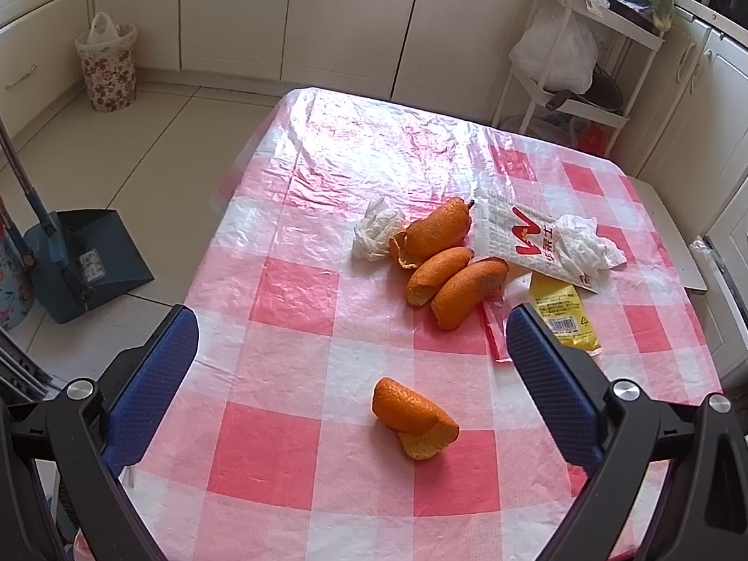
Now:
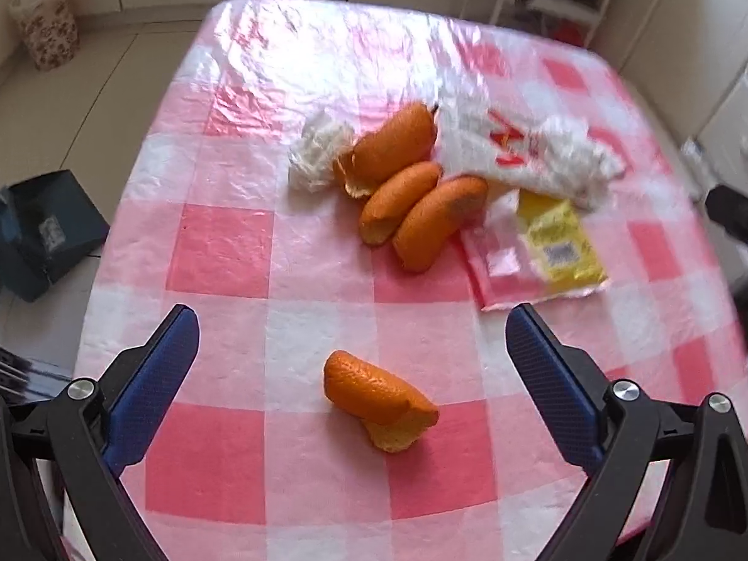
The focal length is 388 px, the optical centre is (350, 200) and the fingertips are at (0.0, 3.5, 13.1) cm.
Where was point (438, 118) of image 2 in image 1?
[473, 211]
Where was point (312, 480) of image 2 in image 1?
[353, 477]
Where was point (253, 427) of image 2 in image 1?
[311, 431]
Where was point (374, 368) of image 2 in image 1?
[412, 391]
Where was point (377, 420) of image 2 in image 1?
[411, 431]
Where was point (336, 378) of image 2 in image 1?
[384, 396]
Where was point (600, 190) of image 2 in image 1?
[602, 277]
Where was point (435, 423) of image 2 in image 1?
[454, 439]
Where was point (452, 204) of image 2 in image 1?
[479, 280]
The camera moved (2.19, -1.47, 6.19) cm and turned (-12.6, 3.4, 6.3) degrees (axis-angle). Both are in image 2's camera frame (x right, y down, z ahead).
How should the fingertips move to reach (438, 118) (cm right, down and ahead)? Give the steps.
Same point in image 1: (473, 211)
Lens distortion: small
With the camera's turn undone = (473, 211) rotated by (12.6, -3.4, -6.3) degrees = (446, 113)
Disparity in x = 446 - 438 = 8 px, too small to triangulate
Estimated depth ~ 25.0 cm
Right of the camera ~ 5.9 cm
Down from the camera ~ -5.5 cm
Offset = (right, down, depth) - fingertips = (5.9, -5.5, 25.0) - (0.0, 3.5, 13.1) = (5.9, -9.0, 11.9) cm
Between the fingers? no
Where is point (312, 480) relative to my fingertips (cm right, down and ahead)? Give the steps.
Same point in image 1: (353, 477)
Lens distortion: noticeable, but triangulation still works here
With the camera's turn undone = (353, 477) rotated by (12.6, -3.4, -6.3) degrees = (353, 364)
Disparity in y = 364 - 480 = -116 px
Pixels from centre = 364 - 200 = 164 px
Depth = (focal length * move down - pixels from centre * move ahead) / disparity = (388 * (-1.47) - 164 * 6.19) / (-116) = (-570.36 - 1015.16) / (-116) = -1585.52 / (-116) = 13.7 cm
Right of the camera ~ -1.7 cm
Down from the camera ~ 12.3 cm
Offset = (right, down, depth) - fingertips = (-1.7, 12.3, 13.7) - (0.0, 3.5, 13.1) = (-1.7, 8.8, 0.6) cm
Between the fingers? no
